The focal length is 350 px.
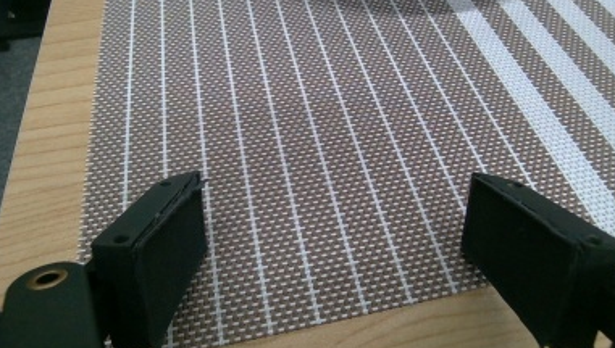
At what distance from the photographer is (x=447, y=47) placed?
0.470 ft

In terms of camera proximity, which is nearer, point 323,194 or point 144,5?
point 323,194

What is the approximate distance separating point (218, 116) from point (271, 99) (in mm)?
20

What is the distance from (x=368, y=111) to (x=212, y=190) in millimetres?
61

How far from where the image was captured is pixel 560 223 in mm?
65

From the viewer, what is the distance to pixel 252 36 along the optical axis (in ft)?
0.48

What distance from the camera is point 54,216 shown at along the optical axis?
4.14 inches

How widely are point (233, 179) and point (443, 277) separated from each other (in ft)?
0.23

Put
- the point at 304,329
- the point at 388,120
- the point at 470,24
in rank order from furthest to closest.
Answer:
the point at 470,24
the point at 388,120
the point at 304,329

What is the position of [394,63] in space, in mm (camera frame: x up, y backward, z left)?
(44, -138, -34)

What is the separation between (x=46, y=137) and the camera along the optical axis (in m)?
0.12

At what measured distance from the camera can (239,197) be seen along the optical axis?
0.11 m

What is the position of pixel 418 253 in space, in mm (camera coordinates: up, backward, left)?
(-23, -101, -32)

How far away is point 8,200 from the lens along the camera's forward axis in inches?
4.24

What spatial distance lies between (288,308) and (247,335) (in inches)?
0.48

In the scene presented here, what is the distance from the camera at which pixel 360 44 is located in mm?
144

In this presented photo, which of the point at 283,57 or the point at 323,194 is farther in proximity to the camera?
the point at 283,57

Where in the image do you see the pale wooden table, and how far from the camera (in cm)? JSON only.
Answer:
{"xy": [414, 335], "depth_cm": 9.0}
